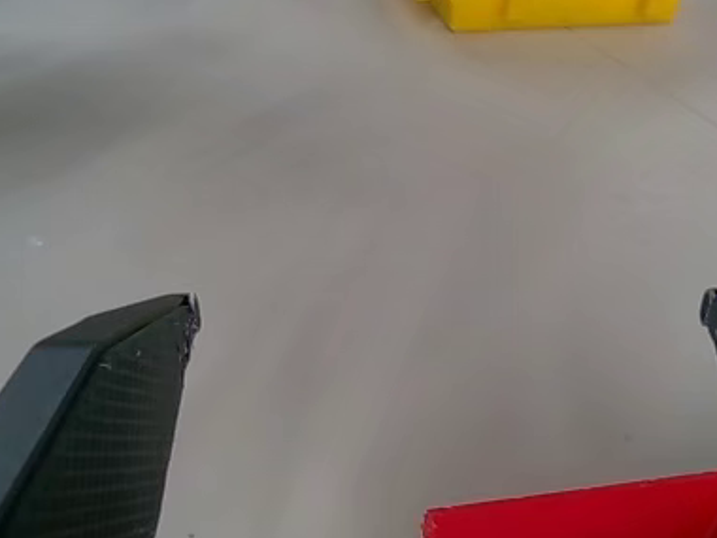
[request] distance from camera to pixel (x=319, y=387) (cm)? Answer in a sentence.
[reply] From where the picture was taken, pixel (x=319, y=387) is about 21.8 centimeters away.
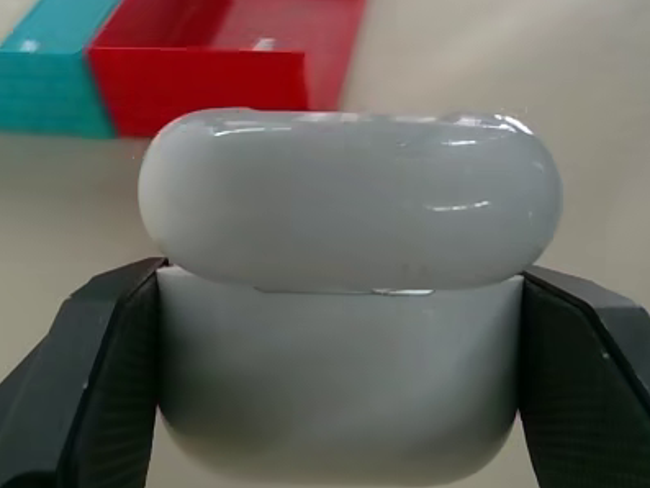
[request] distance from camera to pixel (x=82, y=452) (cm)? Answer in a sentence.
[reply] From where the picture was taken, pixel (x=82, y=452) is about 5.9 centimeters away.
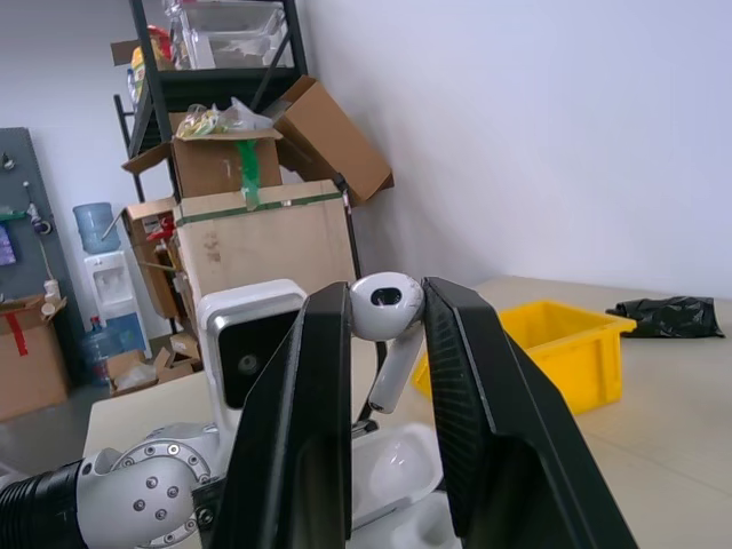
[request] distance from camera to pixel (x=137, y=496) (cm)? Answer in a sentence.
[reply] From where the picture was taken, pixel (x=137, y=496) is about 22.1 centimeters away.
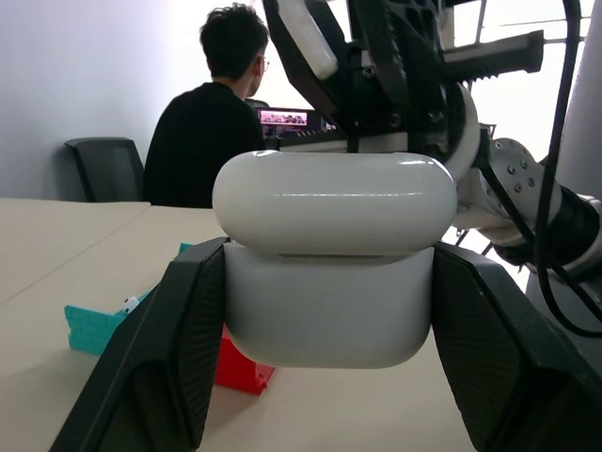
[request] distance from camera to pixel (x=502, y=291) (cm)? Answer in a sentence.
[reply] From where the picture was taken, pixel (x=502, y=291) is about 6.8 centimeters away.
